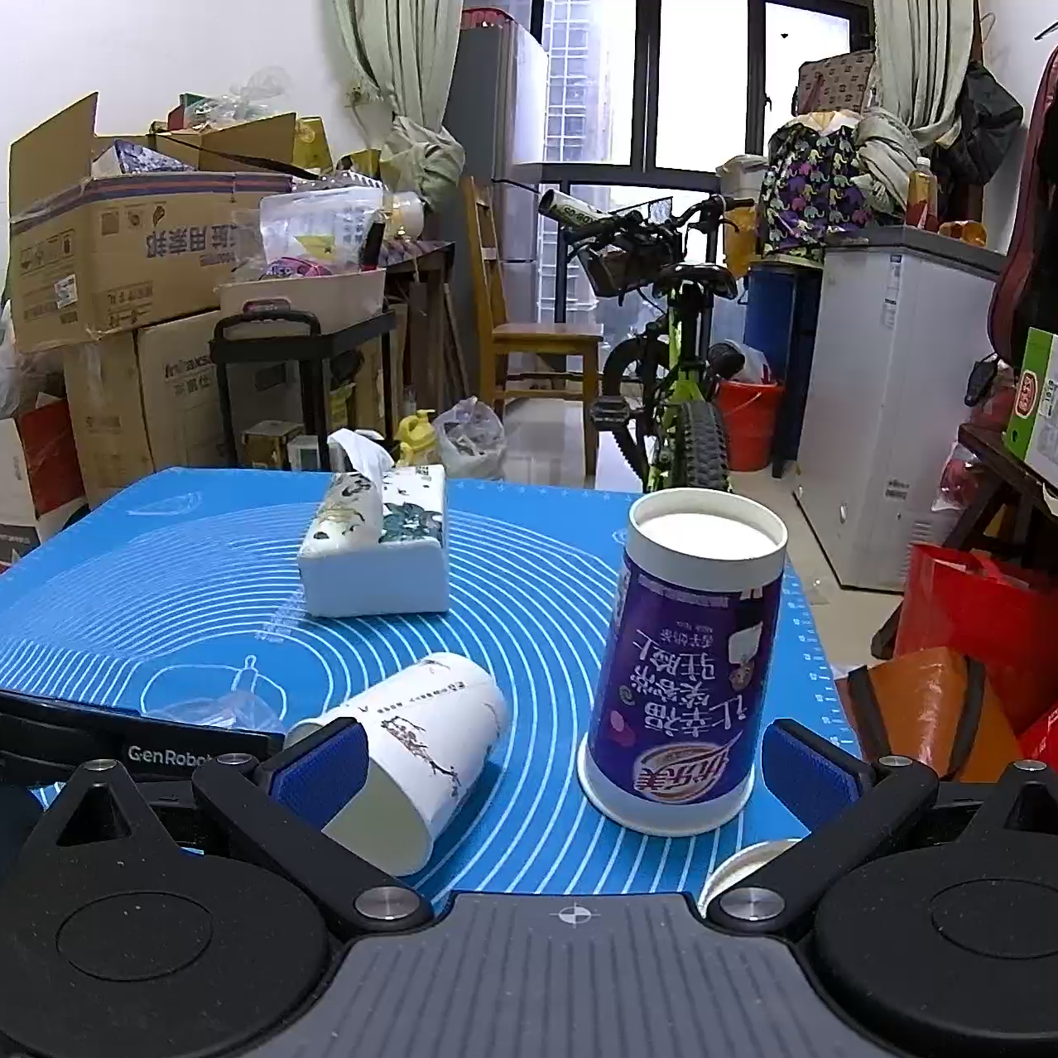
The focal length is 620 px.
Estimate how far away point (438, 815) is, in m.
0.20
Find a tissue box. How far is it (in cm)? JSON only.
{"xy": [348, 577], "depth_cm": 35.5}
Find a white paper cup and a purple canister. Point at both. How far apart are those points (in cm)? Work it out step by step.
White paper cup: at (435, 718), depth ~ 22.1 cm
Purple canister: at (666, 764), depth ~ 22.5 cm
Difference across the image ~ 8.7 cm
Depth difference = 22.5 - 22.1 = 0.4 cm
Straight-line distance = sqrt(difference across the image**2 + depth difference**2) = sqrt(8.7**2 + 0.4**2) = 8.7 cm
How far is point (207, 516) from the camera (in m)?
0.50
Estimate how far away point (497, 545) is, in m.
0.47
